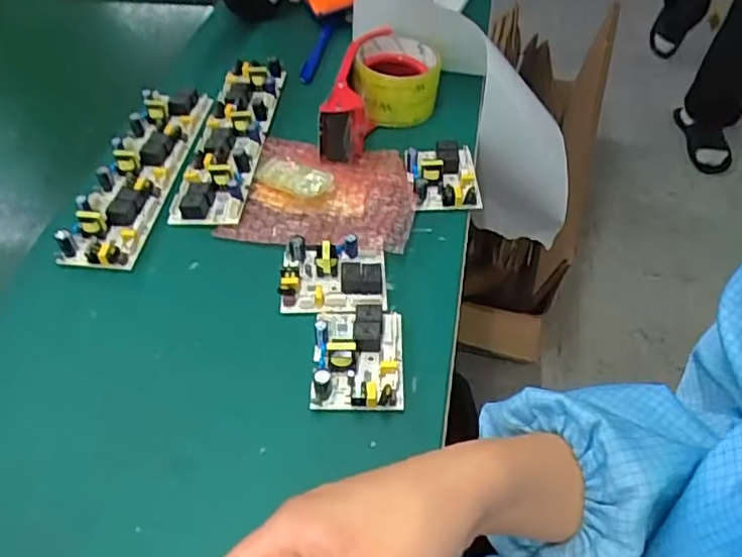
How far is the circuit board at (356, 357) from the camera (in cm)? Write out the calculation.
Edge pixels: (357, 304), (357, 410)
Real size across the line of sight ≈ 7.3 cm
Apparent size = 410 - 304 = 106 px
Focal length ≈ 630 px
Depth = focal length · real size / apparent size = 630 · 7.3 / 106 = 43.4 cm
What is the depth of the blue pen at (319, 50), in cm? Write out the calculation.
Edge pixels: (330, 23), (303, 84)
Real size across the line of sight ≈ 7.6 cm
Apparent size = √((330 - 303)² + (84 - 23)²) = 67 px
Depth = focal length · real size / apparent size = 630 · 7.6 / 67 = 71.5 cm
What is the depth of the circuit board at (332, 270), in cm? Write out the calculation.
Edge pixels: (280, 275), (385, 275)
Real size across the line of sight ≈ 8.0 cm
Apparent size = 385 - 280 = 105 px
Depth = focal length · real size / apparent size = 630 · 8.0 / 105 = 48.0 cm
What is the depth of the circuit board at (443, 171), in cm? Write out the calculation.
Edge pixels: (406, 176), (476, 176)
Real size across the line of sight ≈ 6.3 cm
Apparent size = 476 - 406 = 70 px
Depth = focal length · real size / apparent size = 630 · 6.3 / 70 = 56.7 cm
